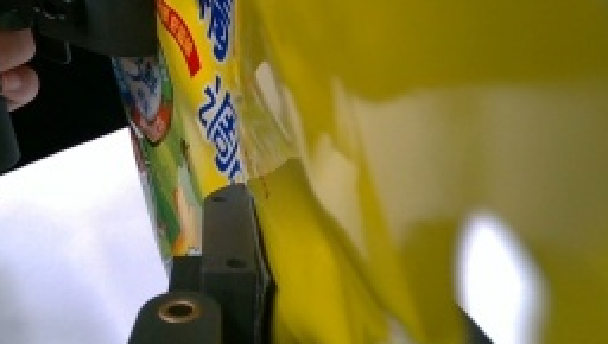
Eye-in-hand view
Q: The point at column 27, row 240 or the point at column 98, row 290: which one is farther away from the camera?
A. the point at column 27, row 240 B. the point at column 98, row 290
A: A
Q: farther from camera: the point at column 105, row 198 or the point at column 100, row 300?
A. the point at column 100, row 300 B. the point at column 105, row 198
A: B
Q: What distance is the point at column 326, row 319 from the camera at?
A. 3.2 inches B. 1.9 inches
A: A
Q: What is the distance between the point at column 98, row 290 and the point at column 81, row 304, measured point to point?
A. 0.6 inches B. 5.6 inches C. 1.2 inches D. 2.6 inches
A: A
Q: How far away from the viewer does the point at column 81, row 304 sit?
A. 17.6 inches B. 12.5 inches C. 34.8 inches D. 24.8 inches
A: B
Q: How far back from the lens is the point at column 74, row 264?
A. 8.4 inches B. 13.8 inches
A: B
